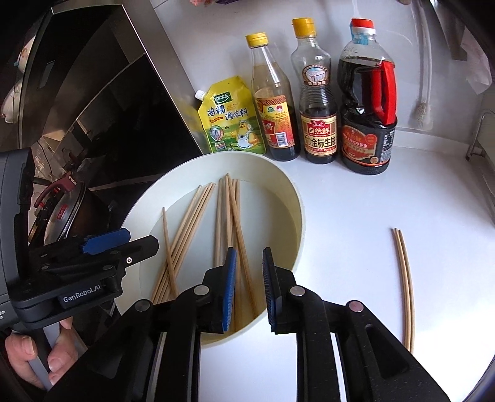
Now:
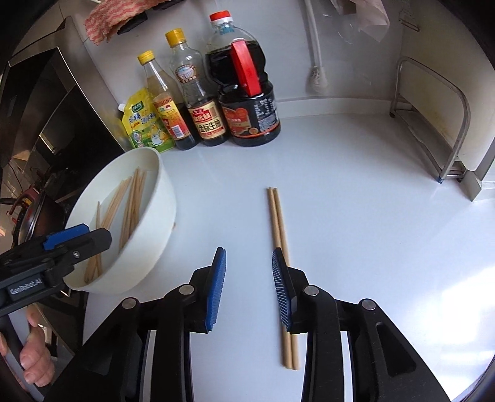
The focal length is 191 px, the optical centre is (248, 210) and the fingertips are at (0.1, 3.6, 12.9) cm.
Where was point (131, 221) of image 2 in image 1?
[223, 239]
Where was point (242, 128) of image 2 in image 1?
[364, 154]
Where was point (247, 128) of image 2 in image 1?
[370, 156]
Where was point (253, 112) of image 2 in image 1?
[381, 142]
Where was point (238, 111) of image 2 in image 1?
[368, 136]
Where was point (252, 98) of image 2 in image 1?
[385, 127]
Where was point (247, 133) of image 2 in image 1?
[367, 161]
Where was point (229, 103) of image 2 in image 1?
[356, 123]
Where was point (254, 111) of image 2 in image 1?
[382, 140]
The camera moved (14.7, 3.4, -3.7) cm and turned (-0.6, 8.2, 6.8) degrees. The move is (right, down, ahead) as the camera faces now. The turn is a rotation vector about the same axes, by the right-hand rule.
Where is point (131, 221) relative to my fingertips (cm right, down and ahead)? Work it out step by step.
Match in image 1: (223, 239)
Lens distortion: too large to triangulate
Depth ≈ 28.3 cm
Right of the camera ≈ -20.2 cm
Down from the camera ≈ 2.0 cm
From the fingertips = (right, down, depth) − fingertips = (-20.2, 2.0, 28.3) − (0.1, 3.6, 12.9) = (-20.3, -1.6, 15.4) cm
Between the fingers? no
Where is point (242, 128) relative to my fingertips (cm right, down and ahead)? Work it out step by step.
Match in image 1: (364, 154)
Lens distortion: too large to triangulate
Depth ≈ 31.6 cm
Right of the camera ≈ -1.1 cm
Down from the camera ≈ -14.6 cm
From the fingertips = (right, down, depth) − fingertips = (-1.1, -14.6, 31.6) − (0.1, 3.6, 12.9) = (-1.2, -18.2, 18.7) cm
Between the fingers? no
